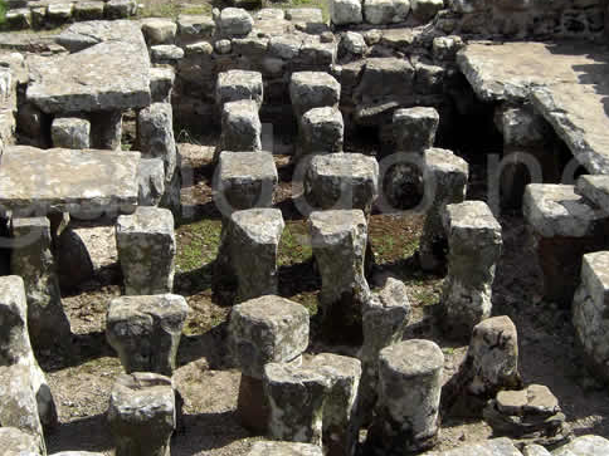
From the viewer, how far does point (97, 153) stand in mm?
9325

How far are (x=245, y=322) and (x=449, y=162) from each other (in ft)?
11.3

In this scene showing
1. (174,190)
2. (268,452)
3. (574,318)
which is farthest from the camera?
(174,190)

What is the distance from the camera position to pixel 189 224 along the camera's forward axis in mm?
10839

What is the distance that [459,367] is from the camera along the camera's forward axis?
8.32 meters

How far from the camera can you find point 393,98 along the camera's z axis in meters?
12.4

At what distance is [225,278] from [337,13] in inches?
171

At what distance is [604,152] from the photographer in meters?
9.70

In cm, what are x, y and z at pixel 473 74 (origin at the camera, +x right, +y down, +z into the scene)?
(183, -166, 1167)

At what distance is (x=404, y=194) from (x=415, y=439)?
4217mm

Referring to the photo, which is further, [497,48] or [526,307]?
[497,48]

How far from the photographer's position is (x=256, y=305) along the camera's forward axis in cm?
754

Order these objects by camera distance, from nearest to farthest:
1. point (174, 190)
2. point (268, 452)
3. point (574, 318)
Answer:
1. point (268, 452)
2. point (574, 318)
3. point (174, 190)

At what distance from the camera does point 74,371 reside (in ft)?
28.0

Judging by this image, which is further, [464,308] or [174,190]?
[174,190]

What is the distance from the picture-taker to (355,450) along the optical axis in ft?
24.8

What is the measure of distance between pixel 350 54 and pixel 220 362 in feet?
16.3

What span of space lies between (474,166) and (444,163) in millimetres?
2213

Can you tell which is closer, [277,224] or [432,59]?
[277,224]

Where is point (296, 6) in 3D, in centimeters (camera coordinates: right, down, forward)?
(-10, -277, 1352)

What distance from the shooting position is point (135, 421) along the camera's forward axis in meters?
6.69

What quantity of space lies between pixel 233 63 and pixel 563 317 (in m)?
5.14

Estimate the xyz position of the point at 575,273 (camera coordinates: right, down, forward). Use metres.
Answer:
(2.33, 0.39, 9.32)
